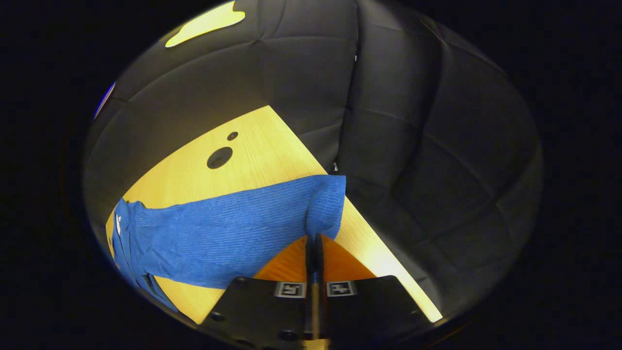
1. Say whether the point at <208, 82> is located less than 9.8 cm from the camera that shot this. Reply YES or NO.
NO
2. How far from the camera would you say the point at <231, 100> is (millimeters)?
Estimated at 289 mm.
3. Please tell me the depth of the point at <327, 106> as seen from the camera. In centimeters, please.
Roughly 44.6 cm.
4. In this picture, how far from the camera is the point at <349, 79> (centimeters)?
38.5 cm.
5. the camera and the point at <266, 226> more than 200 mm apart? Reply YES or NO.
NO
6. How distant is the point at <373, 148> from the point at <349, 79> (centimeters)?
It comes to 28.7 cm.
